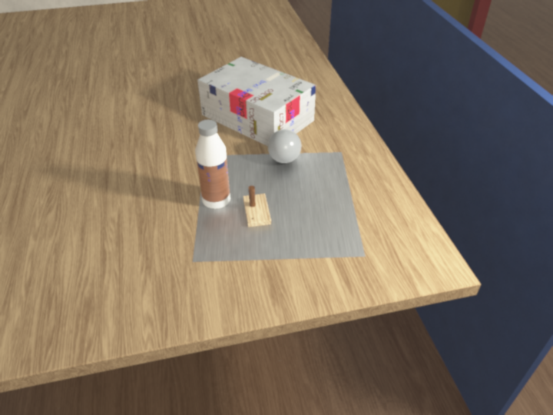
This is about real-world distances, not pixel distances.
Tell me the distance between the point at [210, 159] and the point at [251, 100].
23.5 cm.

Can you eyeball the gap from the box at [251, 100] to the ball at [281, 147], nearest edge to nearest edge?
0.7 cm.

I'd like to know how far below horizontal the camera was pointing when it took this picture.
43 degrees.

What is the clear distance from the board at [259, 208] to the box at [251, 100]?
15.1 cm.

